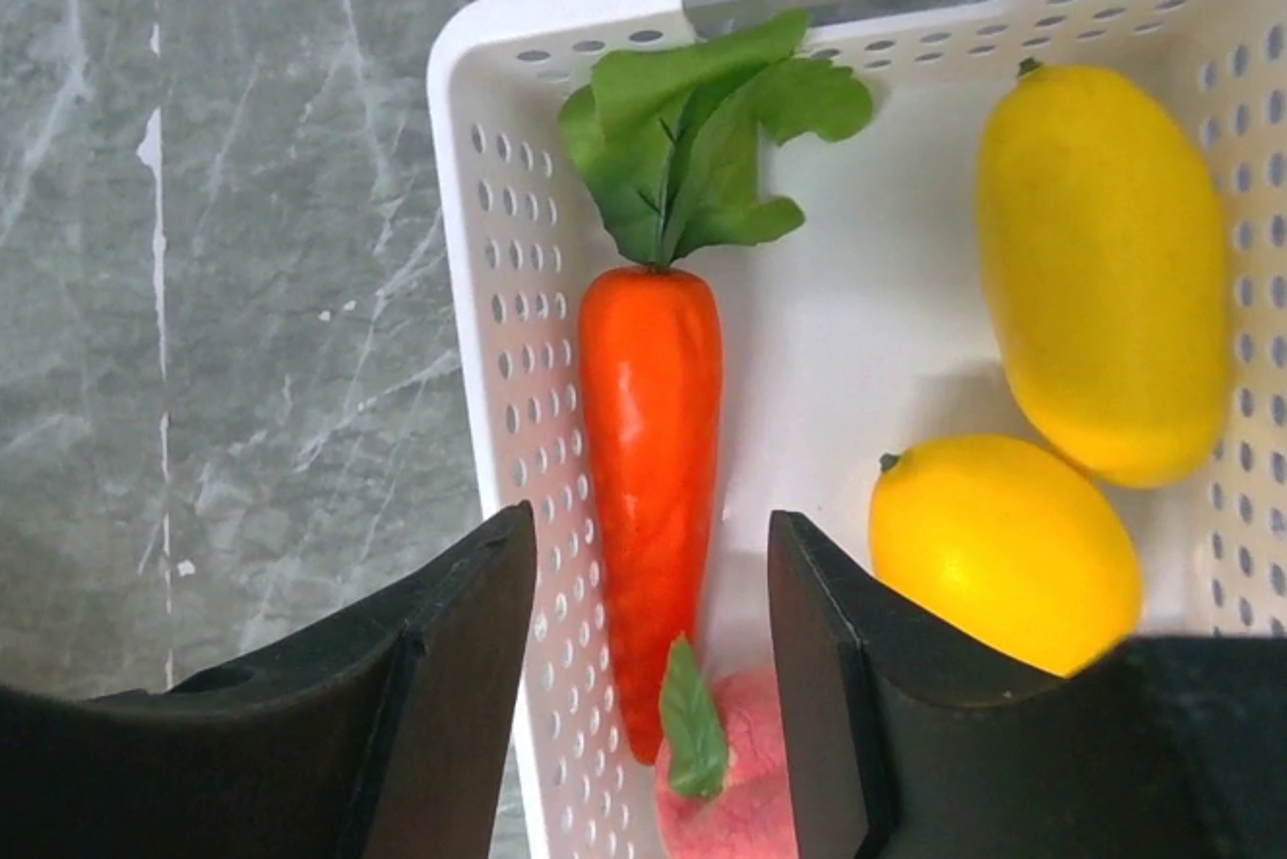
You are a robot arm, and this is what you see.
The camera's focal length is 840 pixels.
Q1. wondering how long the long yellow fruit near column 1101, row 212 is
(in centimeters)
A1. 11

